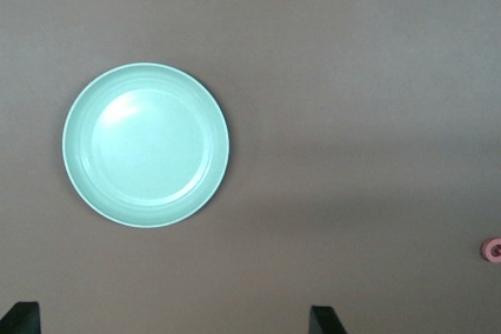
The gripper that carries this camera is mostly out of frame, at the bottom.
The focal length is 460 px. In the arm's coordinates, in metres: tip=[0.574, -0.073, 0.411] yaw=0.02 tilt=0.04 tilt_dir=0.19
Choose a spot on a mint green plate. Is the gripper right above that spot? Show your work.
Mint green plate: pixel (145, 134)
Going straight down, the gripper lands at: (182, 180)
Error right in the image: about -0.046 m
Error up in the image: about 0.058 m
Image right, in the arm's axes = (cos(yaw), sin(yaw)) = (cos(0.02), sin(0.02)) = (1.000, 0.020)
Image up, in the arm's axes = (-sin(yaw), cos(yaw)) = (-0.020, 1.000)
Move = error right * image right + error up * image up = -0.046 * (1.000, 0.020) + 0.058 * (-0.020, 1.000) = (-0.047, 0.057) m
Target = tip + move = (0.574, -0.073) + (-0.047, 0.057) = (0.527, -0.016) m
Length of the move = sqrt((-0.047)^2 + 0.057^2) = 0.074 m
Lined up (within 0.02 m)? 0.074 >= 0.02, so no
